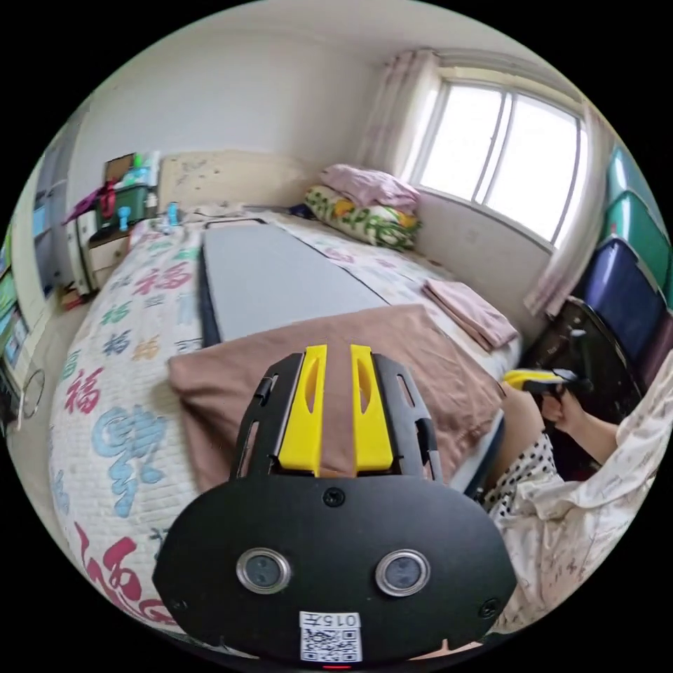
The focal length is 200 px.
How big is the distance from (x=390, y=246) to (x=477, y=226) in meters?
0.620

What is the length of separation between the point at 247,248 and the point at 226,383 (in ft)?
1.920

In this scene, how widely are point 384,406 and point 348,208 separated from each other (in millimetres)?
1386

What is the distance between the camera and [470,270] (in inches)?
43.08

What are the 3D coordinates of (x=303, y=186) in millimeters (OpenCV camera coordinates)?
(-326, -1474, 1487)

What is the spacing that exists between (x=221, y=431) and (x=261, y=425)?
179 millimetres

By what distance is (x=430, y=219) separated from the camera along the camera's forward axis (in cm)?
117.7

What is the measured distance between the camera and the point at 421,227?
1.258 metres

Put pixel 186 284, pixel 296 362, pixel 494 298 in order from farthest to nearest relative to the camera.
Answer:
pixel 494 298 → pixel 186 284 → pixel 296 362

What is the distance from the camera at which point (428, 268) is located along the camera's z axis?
3.574ft

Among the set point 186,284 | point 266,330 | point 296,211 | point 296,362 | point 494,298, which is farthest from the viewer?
point 296,211

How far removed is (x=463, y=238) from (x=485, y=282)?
33.5cm

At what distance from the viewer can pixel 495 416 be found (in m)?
0.295

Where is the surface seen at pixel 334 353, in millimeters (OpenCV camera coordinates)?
(-6, 17, 323)

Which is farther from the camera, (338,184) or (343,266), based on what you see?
(338,184)

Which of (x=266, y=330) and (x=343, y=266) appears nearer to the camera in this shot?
(x=266, y=330)

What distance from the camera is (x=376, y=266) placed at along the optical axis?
2.626 ft

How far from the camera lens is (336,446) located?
21.4 centimetres

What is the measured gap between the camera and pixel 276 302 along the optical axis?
1.324ft

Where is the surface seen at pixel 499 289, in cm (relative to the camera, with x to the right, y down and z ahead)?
(101.4, -33.4, 96.2)

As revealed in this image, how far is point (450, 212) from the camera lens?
41.30 inches

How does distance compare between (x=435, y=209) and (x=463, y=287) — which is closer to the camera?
(x=463, y=287)

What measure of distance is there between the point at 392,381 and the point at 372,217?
1.221 m
